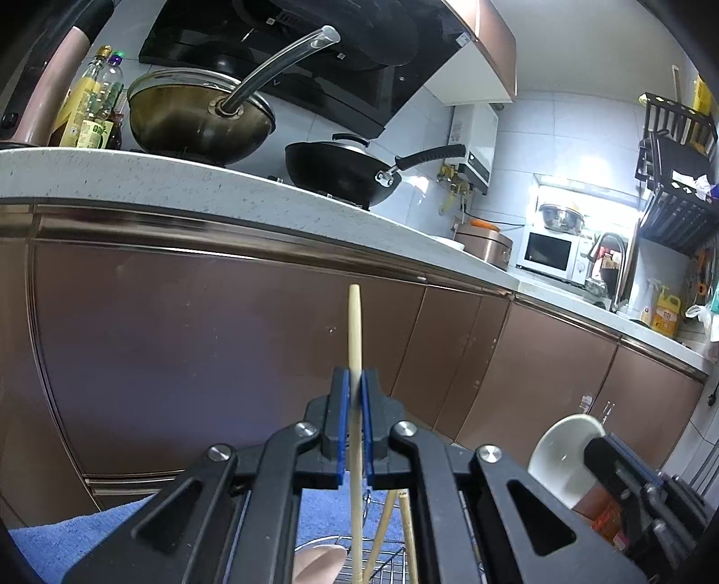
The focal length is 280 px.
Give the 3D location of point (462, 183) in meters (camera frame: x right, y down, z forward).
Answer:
(0.595, -0.663, 1.351)

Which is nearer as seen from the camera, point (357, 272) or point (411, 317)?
point (357, 272)

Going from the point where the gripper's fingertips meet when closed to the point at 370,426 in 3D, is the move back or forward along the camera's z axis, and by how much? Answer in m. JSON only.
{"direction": "back", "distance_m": 0.048}

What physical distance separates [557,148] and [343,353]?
69.32 inches

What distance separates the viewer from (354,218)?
32.9 centimetres

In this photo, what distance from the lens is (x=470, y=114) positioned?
113.5 centimetres

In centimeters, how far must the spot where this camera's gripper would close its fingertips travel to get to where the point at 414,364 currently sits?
44.9

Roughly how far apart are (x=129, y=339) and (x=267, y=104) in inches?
16.49

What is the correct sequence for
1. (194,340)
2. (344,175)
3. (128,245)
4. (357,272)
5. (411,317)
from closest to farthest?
(128,245) < (194,340) < (357,272) < (411,317) < (344,175)

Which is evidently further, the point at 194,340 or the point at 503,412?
the point at 503,412

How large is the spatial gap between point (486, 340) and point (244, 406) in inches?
30.26

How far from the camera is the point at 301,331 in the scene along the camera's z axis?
0.34 metres

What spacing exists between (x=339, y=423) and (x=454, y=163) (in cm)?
146.9

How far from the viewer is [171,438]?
0.835 feet

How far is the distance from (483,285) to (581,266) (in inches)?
35.39

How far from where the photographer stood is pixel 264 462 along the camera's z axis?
0.06 meters

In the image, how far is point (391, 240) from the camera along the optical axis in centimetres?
38.1

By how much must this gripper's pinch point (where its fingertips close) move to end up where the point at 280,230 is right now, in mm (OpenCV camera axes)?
(-80, -111, 149)

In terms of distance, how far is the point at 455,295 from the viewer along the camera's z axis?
57.8 centimetres

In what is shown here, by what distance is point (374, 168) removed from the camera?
0.58 meters

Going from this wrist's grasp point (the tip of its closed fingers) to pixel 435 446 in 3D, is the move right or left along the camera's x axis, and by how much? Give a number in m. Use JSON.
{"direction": "right", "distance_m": 0.023}

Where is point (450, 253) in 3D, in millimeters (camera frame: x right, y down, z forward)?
(180, -93, 496)

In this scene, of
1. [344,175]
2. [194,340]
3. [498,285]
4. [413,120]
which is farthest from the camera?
[413,120]

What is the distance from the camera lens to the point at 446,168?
1276mm

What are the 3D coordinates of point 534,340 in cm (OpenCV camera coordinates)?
(63.9, 13.7, 83.2)

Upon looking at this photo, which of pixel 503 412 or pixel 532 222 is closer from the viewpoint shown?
pixel 503 412

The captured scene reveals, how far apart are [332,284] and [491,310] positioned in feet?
2.03
